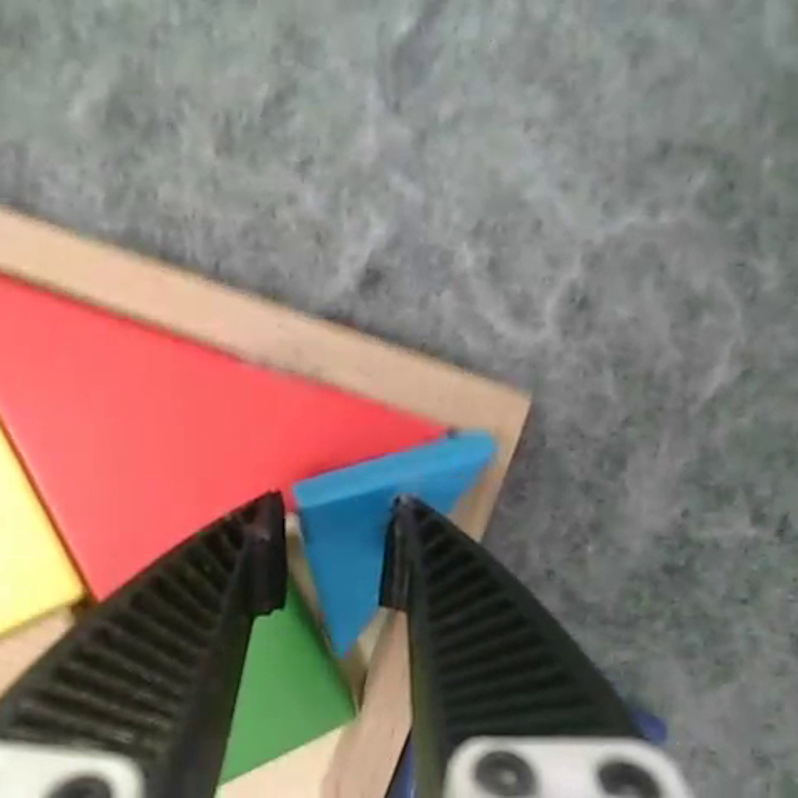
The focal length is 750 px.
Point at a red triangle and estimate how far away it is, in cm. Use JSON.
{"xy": [143, 431], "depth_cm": 13.3}
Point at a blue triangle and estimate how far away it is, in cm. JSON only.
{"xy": [366, 489], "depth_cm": 12.4}
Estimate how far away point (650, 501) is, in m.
0.147
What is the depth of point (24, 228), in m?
0.131
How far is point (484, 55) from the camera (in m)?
0.141
